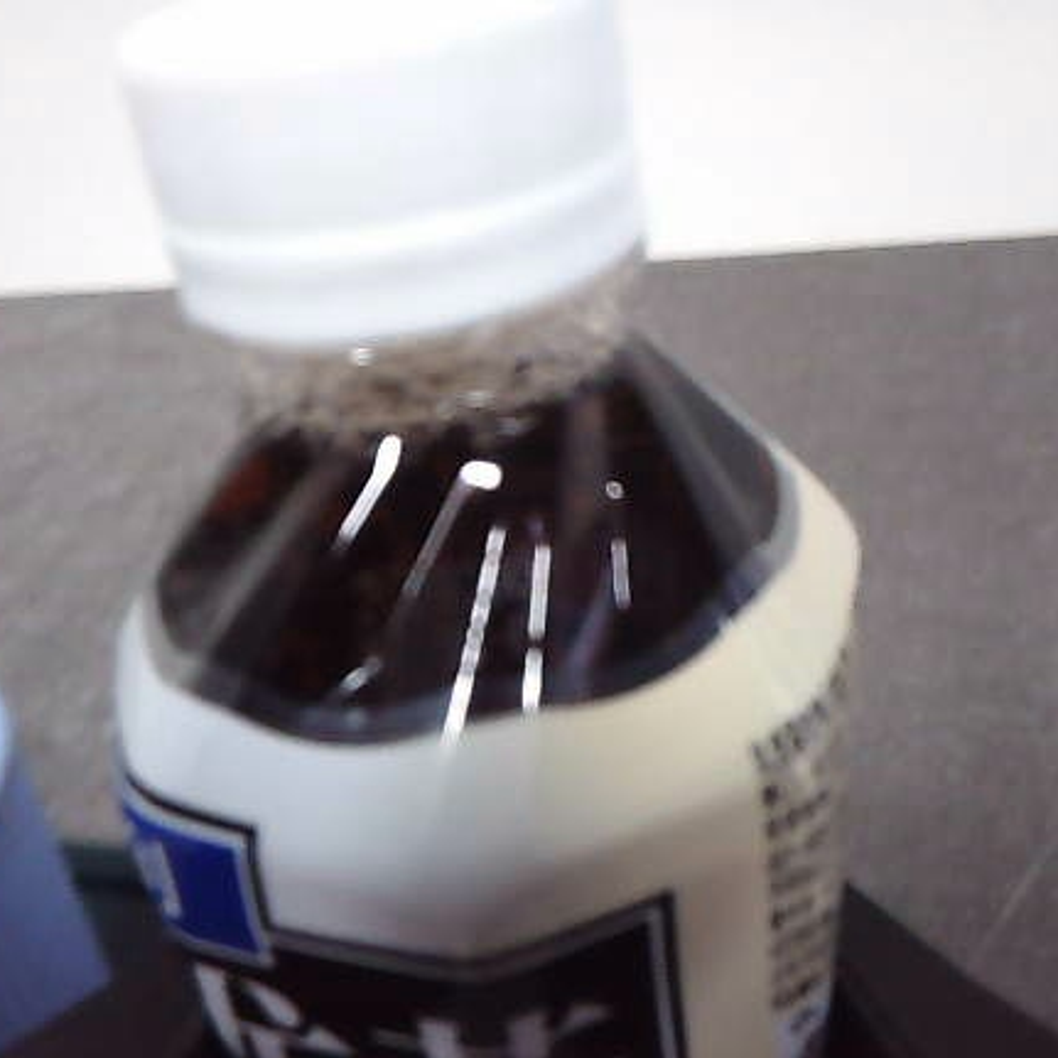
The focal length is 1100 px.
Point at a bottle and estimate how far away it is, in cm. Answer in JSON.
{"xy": [479, 656], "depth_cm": 7.1}
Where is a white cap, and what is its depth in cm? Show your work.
Position in the image: (376, 170)
Opposite edges: (154, 186), (627, 129)
Size in pixels = √((627 − 154)² + (186 − 129)²) = 476 px
Actual size ≈ 3.2 cm
Distance from the camera = focal length × actual size ÷ size in pixels = 1100 × 3.2 ÷ 476 = 7.4 cm
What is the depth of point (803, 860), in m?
0.080
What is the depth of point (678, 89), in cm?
53.5
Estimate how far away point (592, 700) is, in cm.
7.2
